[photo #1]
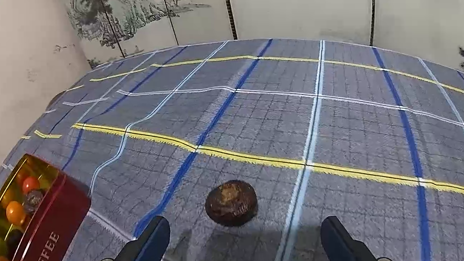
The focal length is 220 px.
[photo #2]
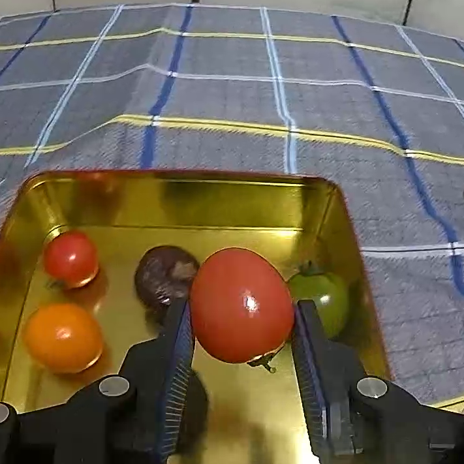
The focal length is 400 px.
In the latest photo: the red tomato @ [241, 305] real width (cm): 3
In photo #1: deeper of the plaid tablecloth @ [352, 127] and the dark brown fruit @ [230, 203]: plaid tablecloth
